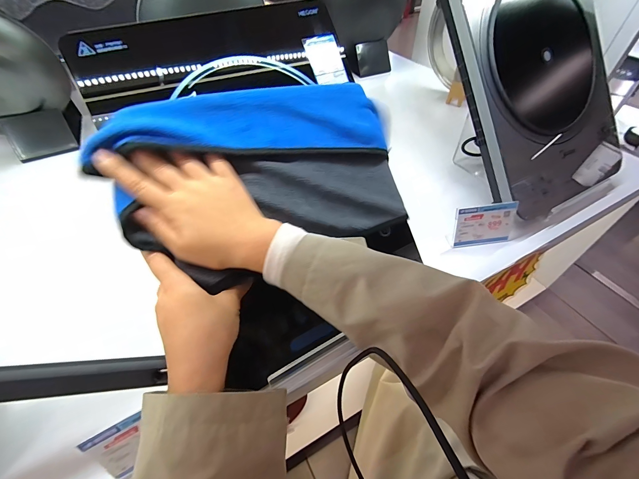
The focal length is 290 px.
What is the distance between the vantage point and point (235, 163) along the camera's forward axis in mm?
317

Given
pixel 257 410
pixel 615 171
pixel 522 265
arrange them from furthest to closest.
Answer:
pixel 615 171, pixel 522 265, pixel 257 410

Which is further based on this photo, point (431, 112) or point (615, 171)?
point (431, 112)

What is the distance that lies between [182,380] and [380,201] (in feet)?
0.963

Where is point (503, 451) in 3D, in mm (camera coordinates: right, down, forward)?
(132, 153, 209)

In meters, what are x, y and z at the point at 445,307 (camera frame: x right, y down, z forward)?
(0.111, 0.059, 0.254)

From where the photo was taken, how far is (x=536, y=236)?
484 millimetres

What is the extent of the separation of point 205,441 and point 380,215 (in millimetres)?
297

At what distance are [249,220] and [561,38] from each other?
0.706 metres

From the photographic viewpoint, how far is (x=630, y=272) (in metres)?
1.050

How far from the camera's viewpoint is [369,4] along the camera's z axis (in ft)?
2.821

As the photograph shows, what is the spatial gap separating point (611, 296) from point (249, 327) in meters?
1.252

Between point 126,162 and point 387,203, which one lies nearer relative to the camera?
point 126,162

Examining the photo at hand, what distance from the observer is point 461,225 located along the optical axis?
18.02 inches

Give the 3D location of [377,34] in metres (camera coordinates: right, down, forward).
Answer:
(0.185, -0.656, 0.930)

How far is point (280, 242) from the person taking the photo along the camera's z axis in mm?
268

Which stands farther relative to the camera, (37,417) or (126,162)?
(37,417)

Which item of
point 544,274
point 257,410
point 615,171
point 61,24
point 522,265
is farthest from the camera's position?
point 544,274

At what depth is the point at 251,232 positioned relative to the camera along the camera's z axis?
0.276 metres

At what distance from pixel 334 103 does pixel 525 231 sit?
38.1cm

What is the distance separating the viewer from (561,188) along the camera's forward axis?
0.526m

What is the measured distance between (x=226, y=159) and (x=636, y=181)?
73.0 cm

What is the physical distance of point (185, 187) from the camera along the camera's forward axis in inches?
11.44
